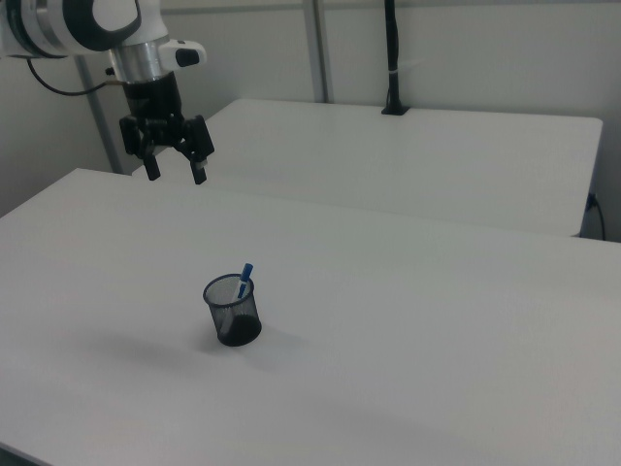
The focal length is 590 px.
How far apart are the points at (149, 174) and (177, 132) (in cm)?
10.7
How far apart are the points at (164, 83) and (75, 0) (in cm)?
17.4
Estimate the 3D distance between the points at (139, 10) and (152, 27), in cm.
3.1
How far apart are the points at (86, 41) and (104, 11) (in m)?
0.041
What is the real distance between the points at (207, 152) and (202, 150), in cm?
1.2
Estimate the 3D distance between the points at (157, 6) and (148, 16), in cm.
2.4
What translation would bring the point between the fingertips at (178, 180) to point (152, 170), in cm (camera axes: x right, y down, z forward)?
-4.3, -1.6, 1.0
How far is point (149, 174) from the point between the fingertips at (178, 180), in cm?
4.7
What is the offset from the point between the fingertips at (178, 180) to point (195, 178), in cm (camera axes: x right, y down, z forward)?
3.4, 0.0, -3.4
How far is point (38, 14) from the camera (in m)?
0.698
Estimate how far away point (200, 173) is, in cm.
89.2
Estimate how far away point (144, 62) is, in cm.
79.9
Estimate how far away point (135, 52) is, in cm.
79.1
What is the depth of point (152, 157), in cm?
93.8
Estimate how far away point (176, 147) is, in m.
0.873
